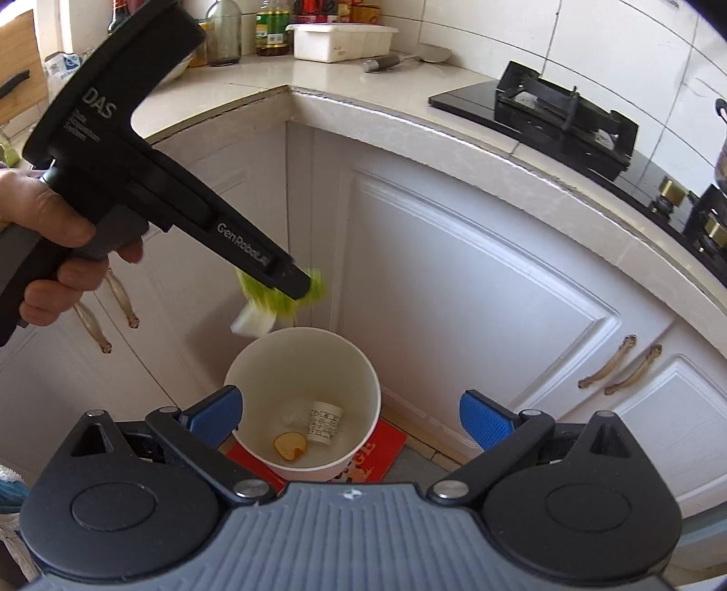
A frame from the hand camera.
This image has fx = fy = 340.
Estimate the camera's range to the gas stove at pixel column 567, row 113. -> 37.0 cm
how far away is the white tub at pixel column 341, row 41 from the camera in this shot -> 46.2 cm
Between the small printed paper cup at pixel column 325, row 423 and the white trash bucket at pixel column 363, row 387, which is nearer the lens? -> the white trash bucket
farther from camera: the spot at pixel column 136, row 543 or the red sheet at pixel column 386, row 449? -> the red sheet at pixel column 386, row 449
